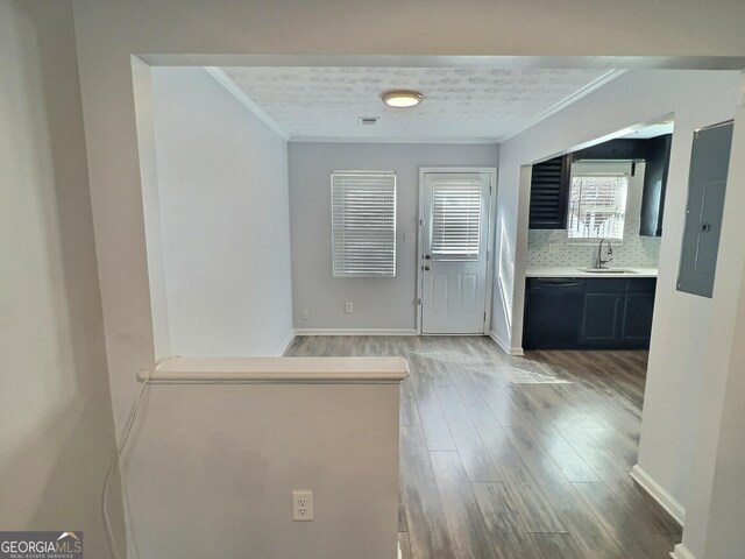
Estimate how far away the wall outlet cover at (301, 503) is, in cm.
138.0
